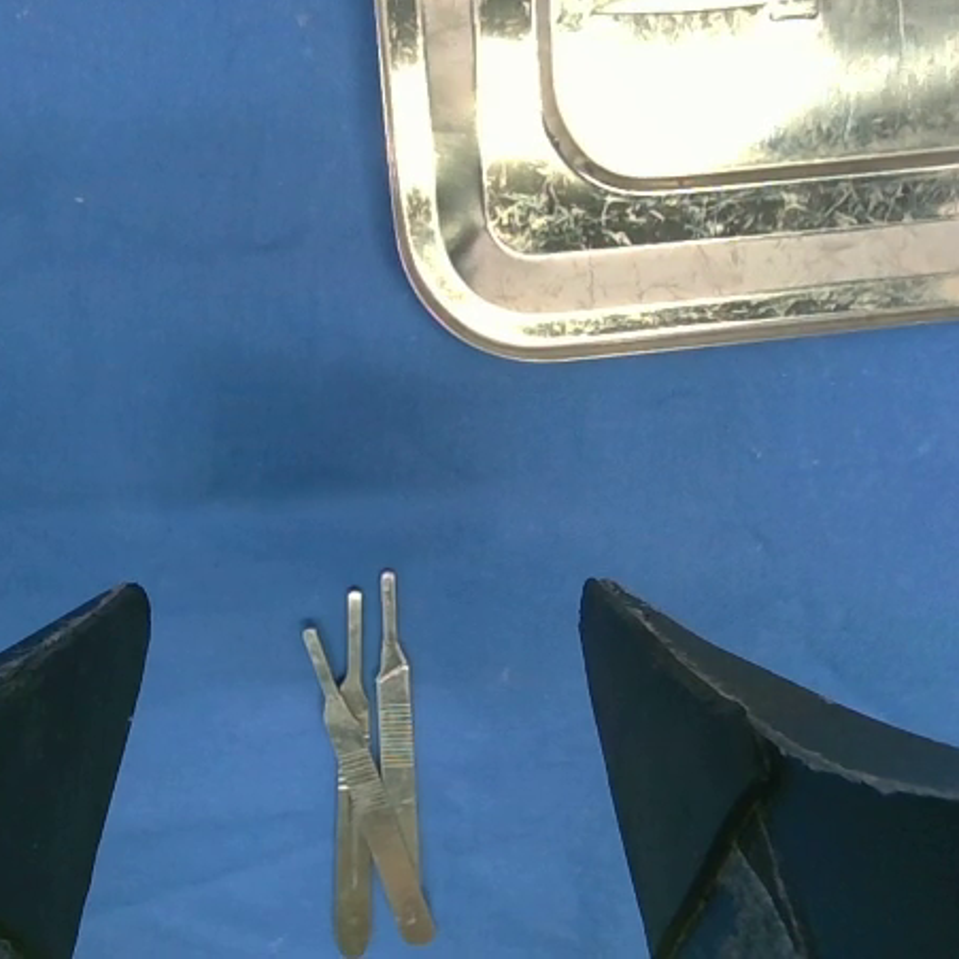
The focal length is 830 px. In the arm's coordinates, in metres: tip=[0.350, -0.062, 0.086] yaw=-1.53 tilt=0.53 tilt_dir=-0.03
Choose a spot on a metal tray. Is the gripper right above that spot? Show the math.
Metal tray: at (641, 160)
Spot straight below the gripper: (365, 472)
Offset right in the image ~ 0.064 m
Offset up in the image ~ 0.074 m
Image right, in the arm's axes = (cos(yaw), sin(yaw)) = (cos(-1.53), sin(-1.53)) = (0.041, -0.999)
Image up, in the arm's axes = (-sin(yaw), cos(yaw)) = (0.999, 0.041)
Move = offset right * image right + offset up * image up = 0.064 * (0.041, -0.999) + 0.074 * (0.999, 0.041) = (0.077, -0.061) m
Target = tip + move = (0.350, -0.062) + (0.077, -0.061) = (0.427, -0.123) m
Length of the move = sqrt(0.077**2 + (-0.061)**2) = 0.098 m
Lined up (within 0.02 m)? 0.098 >= 0.02, so no
